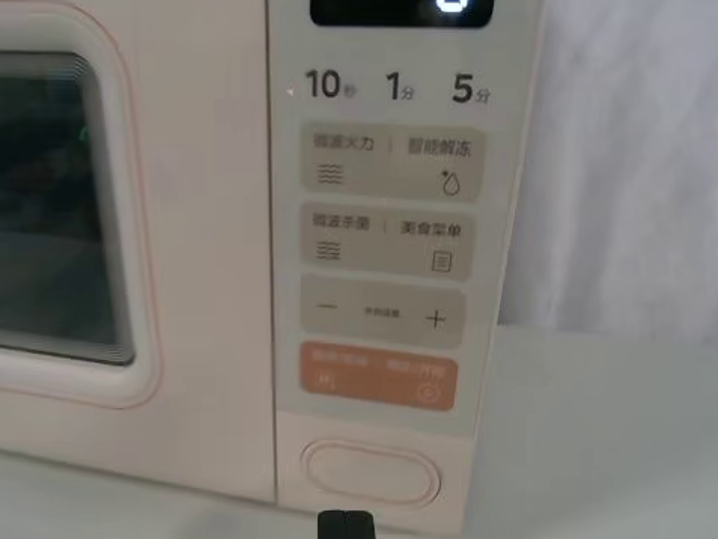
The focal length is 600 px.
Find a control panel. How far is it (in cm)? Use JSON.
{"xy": [387, 241], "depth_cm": 19.8}
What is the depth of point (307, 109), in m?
0.186
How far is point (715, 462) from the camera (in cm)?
31.7
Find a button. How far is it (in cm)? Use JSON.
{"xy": [374, 470], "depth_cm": 24.1}
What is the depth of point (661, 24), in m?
0.420
